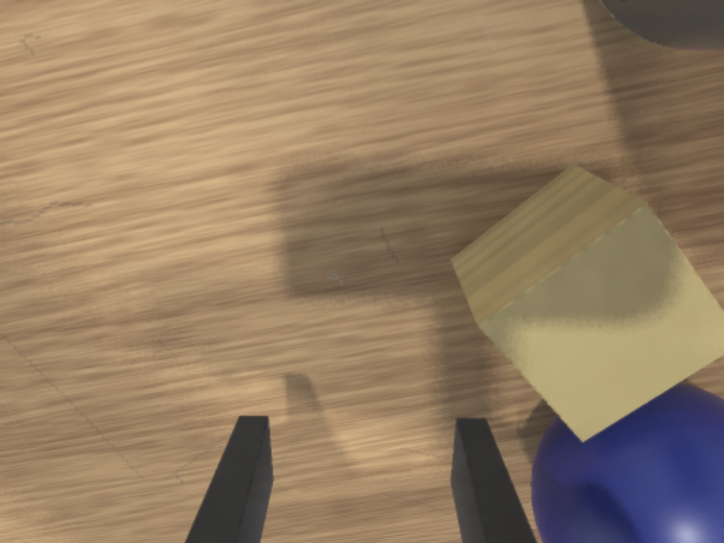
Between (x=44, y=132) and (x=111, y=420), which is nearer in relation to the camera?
(x=44, y=132)

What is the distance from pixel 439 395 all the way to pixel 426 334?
1.8 cm

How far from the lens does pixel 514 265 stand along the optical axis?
0.10m

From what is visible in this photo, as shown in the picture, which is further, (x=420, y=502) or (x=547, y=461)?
(x=420, y=502)

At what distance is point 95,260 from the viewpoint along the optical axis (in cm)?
12.2

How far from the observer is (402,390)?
13.4cm

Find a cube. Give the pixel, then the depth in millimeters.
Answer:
(590, 300), 88 millimeters

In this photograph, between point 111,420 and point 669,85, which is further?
point 111,420

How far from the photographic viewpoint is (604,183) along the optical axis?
0.316 feet

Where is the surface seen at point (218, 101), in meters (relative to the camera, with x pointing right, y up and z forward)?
(-0.029, 0.035, 0.108)

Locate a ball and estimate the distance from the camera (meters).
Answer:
(635, 475), 0.095 meters

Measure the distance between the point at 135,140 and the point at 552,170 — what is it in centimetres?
8.8

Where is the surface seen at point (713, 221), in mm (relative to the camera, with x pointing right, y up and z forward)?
(77, 11, 117)

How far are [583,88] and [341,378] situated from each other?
0.09 meters

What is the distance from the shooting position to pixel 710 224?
4.60 inches

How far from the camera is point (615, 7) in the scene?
93 millimetres

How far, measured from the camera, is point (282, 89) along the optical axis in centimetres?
10.7

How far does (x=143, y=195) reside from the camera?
0.12 metres

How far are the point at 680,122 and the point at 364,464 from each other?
110 mm
